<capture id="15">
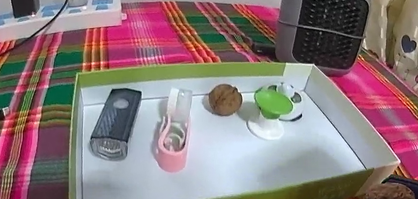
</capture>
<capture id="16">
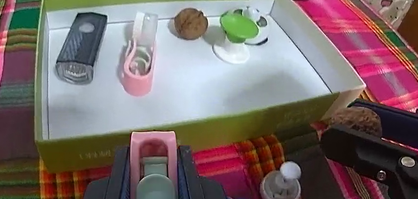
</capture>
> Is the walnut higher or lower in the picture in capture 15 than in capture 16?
Lower.
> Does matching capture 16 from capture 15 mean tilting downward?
Yes.
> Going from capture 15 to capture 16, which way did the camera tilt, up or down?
Down.
